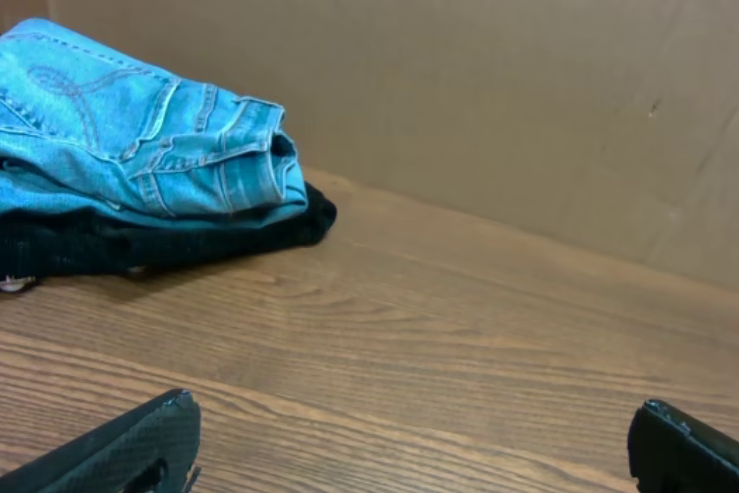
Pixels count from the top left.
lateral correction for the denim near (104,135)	left
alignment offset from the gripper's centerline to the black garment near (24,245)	25.4 cm left, then 5.1 cm down
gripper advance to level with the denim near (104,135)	31.0 cm
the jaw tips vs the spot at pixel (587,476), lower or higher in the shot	higher
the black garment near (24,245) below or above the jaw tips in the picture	above
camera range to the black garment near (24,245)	29.2 cm
